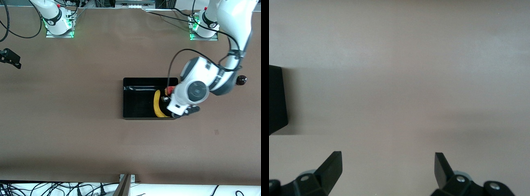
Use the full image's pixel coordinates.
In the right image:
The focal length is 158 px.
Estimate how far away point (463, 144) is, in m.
0.604
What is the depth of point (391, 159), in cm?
61.7
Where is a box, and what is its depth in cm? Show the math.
Position in the image: (277, 98)
Endpoints: (278, 66), (278, 129)
Size in the image = 129 - 66 = 63 px
True size: about 22.2 cm
Distance from the camera = focal length * true size / size in the image = 158 * 22.2 / 63 = 55.7 cm
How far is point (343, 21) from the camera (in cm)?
54.9
